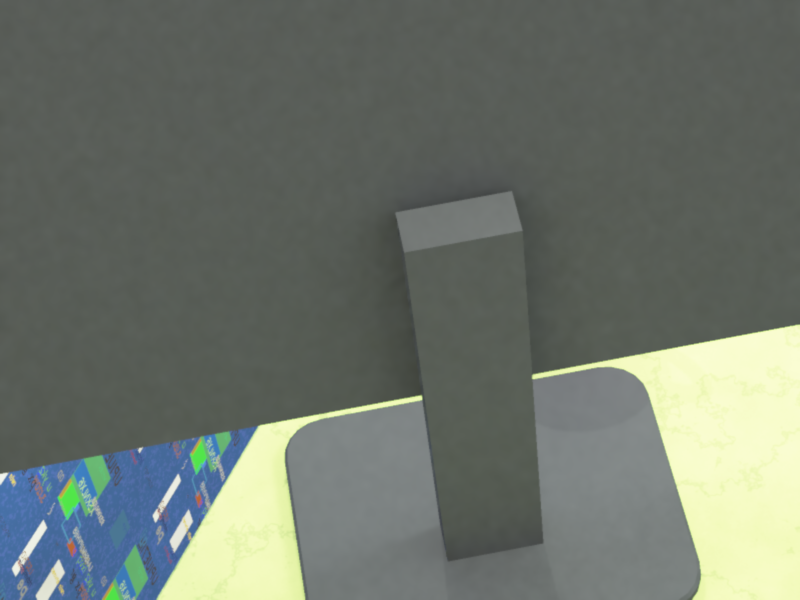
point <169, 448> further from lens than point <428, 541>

yes

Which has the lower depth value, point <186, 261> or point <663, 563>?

point <186, 261>

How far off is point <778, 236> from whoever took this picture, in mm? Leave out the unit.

963

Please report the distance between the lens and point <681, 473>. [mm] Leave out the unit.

1129

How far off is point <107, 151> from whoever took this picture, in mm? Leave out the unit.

844

